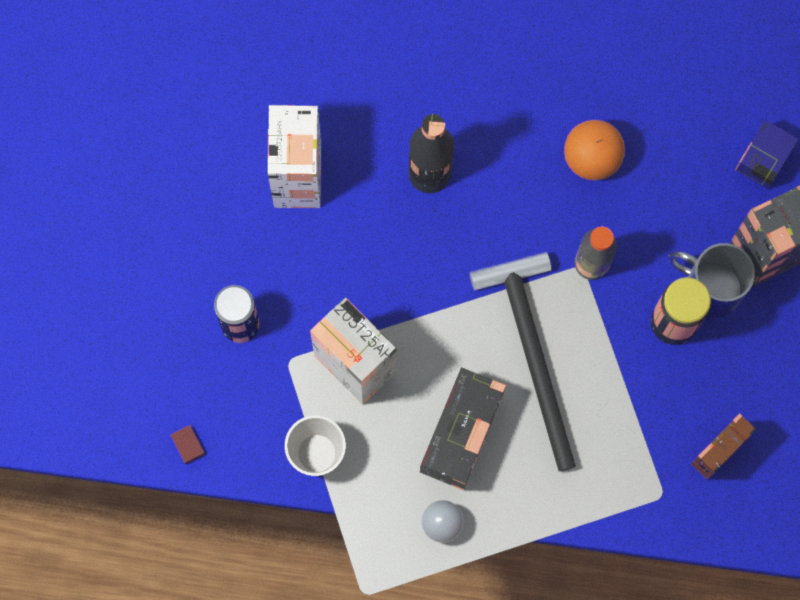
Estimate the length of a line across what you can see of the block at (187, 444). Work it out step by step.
Actual span ~ 4.4 cm
Endpoints: (180, 430), (194, 458)
Apparent span = sqrt((194 - 180)**2 + (458 - 430)**2) = 31 px
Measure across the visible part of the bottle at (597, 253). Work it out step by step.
Actual span ~ 4.8 cm
Endpoints: (579, 246), (612, 259)
Apparent span = sqrt((612 - 579)**2 + (259 - 246)**2) = 35 px
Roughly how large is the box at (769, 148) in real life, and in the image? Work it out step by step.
Actual span ~ 8.0 cm
Endpoints: (751, 179), (781, 129)
Apparent span = sqrt((781 - 751)**2 + (179 - 129)**2) = 58 px
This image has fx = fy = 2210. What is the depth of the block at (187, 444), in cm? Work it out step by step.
Depth = focal length * actual span / apparent span = 2210 * 4.4 / 31 = 313.7 cm
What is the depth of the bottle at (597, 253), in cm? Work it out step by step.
Depth = focal length * actual span / apparent span = 2210 * 4.8 / 35 = 303.1 cm
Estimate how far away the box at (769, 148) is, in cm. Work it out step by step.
Depth = focal length * actual span / apparent span = 2210 * 8.0 / 58 = 304.8 cm
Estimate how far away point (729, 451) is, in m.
2.950
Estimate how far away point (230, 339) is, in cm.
304.1
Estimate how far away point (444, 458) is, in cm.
294.7
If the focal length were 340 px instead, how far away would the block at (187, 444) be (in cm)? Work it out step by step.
Depth = focal length * actual span / apparent span = 340 * 4.4 / 31 = 48.3 cm
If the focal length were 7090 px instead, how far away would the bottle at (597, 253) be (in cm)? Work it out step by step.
Depth = focal length * actual span / apparent span = 7090 * 4.8 / 35 = 972.3 cm
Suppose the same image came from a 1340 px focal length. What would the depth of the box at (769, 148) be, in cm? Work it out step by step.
Depth = focal length * actual span / apparent span = 1340 * 8.0 / 58 = 184.8 cm
